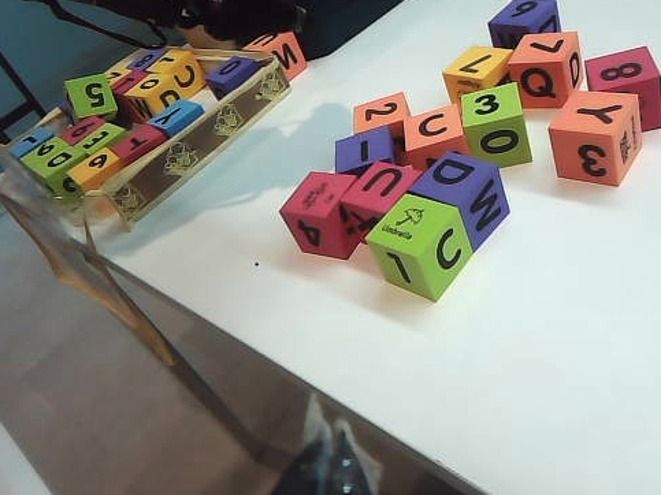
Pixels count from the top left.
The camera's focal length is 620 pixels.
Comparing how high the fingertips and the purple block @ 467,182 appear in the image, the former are lower.
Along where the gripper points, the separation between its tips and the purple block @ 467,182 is 13 inches.
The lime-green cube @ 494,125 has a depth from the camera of 20 inches.
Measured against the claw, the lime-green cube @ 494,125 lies right.
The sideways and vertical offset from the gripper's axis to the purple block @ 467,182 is 2 inches to the right and 6 inches down.
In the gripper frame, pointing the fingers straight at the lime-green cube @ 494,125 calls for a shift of 3 inches to the right and 5 inches down.
